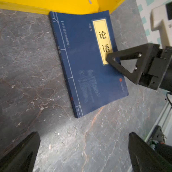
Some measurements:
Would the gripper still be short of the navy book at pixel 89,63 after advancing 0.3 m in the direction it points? nope
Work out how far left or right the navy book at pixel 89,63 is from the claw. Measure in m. 0.016 m right
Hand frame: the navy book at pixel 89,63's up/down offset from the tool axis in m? 0.034 m up
